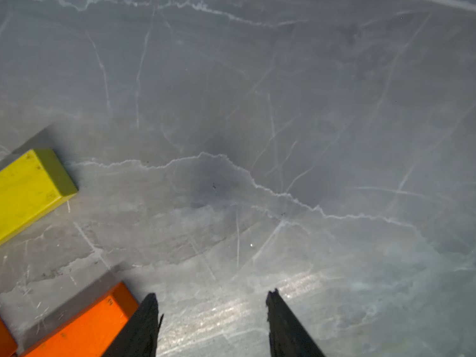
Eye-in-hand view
Operator: Is the orange plank seen at (63, 356) less than 60mm from where the fingers end?
Robot: No
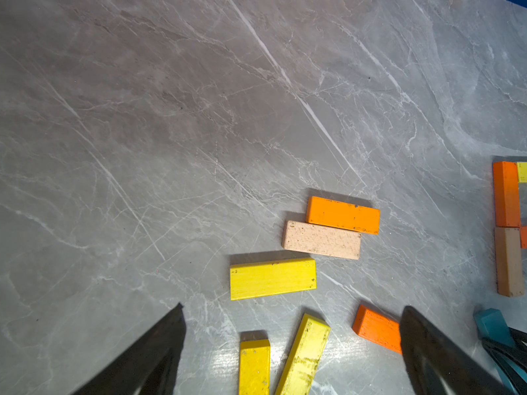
Operator: Is the yellow block seen at (311, 339) less than 400mm from where the fingers end?
Robot: Yes
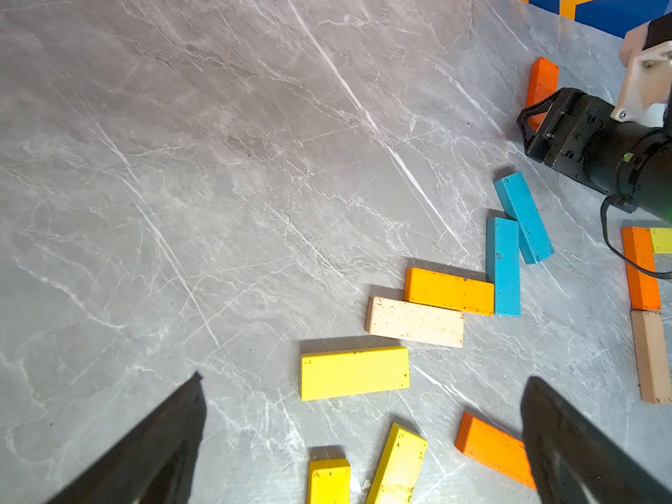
Operator: Is the yellow plank seen at (328, 474) less than 140mm from where the fingers end?
Robot: No
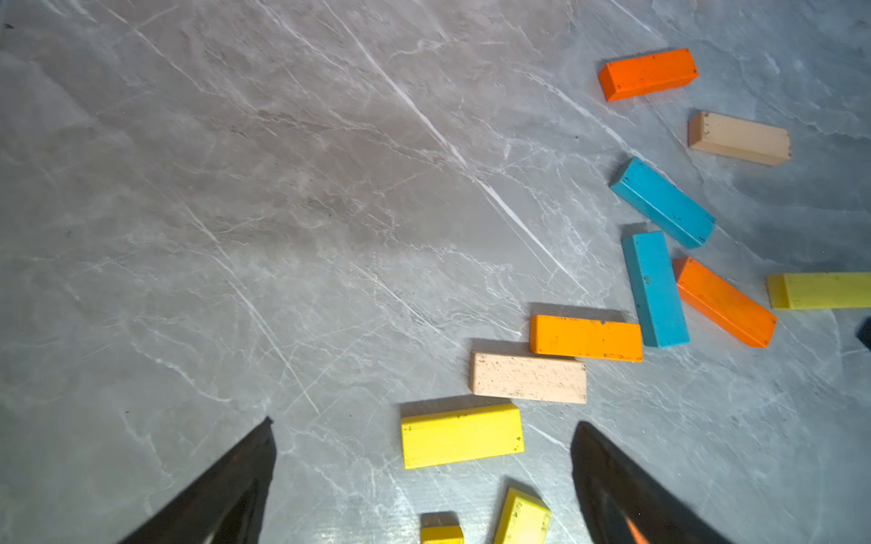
Operator: Is the yellow plank seen at (524, 522) less than 74mm from where the fingers end?
Robot: No
